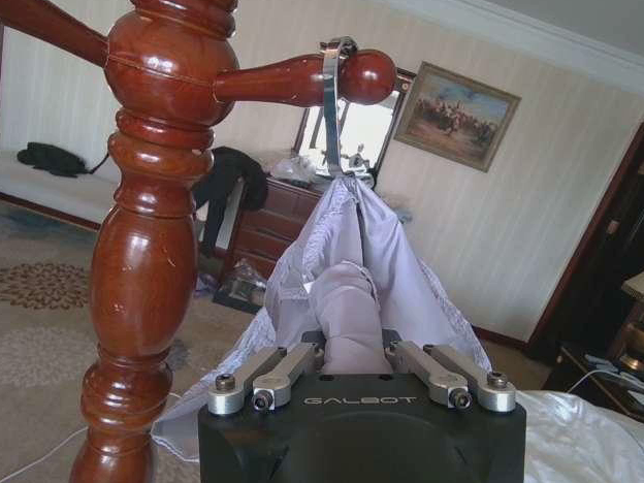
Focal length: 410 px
Query: Tell me how far into the scene point column 624, row 9 sits, measured from the camera. Use a full sentence.
Result: Measured from the camera, point column 624, row 9 is 2.42 metres away.
Query: 1.3 metres — is point column 227, row 137 closer than that to the camera? True or false?
Result: False
Query: camera to point column 185, row 188 distance pls
Use a full sentence.
Result: The camera is separated from point column 185, row 188 by 0.30 metres.
Query: Is the distance from the camera to point column 13, row 279 smaller than the distance from the camera to point column 537, row 53? True or false?
Result: True
Query: Range to point column 310, row 162? Use a full sentence.
Result: From where the picture was taken, point column 310, row 162 is about 3.05 metres away.
